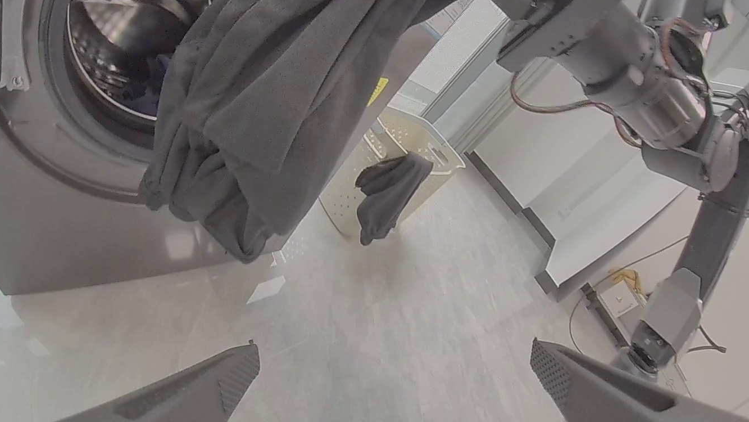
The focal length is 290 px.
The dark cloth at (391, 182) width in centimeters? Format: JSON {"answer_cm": 14.4}
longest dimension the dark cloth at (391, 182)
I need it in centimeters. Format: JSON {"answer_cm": 21.9}
